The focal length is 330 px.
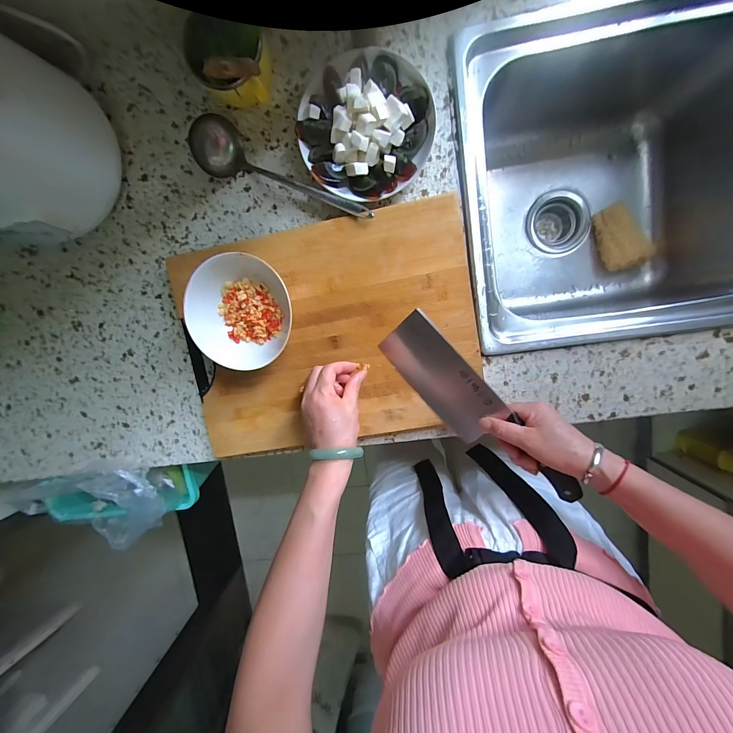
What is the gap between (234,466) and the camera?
1409 mm

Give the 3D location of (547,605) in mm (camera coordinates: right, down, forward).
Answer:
(147, 194, 268)

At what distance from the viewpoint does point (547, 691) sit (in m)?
0.186

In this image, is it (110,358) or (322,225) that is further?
(110,358)

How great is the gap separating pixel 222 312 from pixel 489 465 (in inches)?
17.99

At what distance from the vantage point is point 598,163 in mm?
588

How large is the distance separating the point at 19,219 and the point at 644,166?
2.982ft

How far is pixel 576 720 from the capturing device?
0.168 meters

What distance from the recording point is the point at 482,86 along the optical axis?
0.412 m

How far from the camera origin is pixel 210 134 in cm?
40.4

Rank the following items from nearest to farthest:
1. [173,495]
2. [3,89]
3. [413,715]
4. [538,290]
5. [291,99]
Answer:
[413,715] → [3,89] → [291,99] → [173,495] → [538,290]

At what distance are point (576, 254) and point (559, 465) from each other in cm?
45.0

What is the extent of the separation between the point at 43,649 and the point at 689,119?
9.393 feet

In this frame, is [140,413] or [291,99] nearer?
[291,99]

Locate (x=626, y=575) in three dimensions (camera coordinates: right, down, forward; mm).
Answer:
(286, 230, 365)

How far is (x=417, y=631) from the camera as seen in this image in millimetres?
312

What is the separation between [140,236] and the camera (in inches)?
18.79

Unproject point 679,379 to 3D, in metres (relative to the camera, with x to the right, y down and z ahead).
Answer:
(0.417, 0.017, 0.440)

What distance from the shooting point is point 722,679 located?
7.86 inches

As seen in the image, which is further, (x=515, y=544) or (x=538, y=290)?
(x=538, y=290)

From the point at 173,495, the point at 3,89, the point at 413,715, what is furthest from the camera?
the point at 173,495

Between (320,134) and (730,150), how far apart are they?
0.564m

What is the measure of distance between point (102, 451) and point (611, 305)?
92.3 cm
